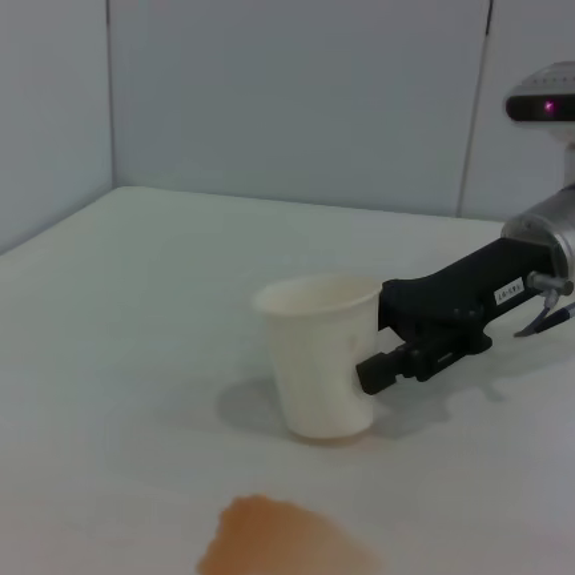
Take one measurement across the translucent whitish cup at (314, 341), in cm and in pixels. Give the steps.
Physical size ~ 9.6 cm
Endpoints: (310, 439), (318, 276)
Size in the image = sqrt((318 - 310)**2 + (439 - 276)**2) = 163 px
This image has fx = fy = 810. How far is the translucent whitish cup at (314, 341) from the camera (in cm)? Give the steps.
Distance = focal length * physical size / size in the image = 810 * 9.6 / 163 = 47.7 cm
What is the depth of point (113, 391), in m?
0.53
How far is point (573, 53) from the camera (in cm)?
76.9
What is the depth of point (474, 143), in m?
0.82
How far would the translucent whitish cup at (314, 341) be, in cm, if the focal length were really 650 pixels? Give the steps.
Distance = focal length * physical size / size in the image = 650 * 9.6 / 163 = 38.3 cm
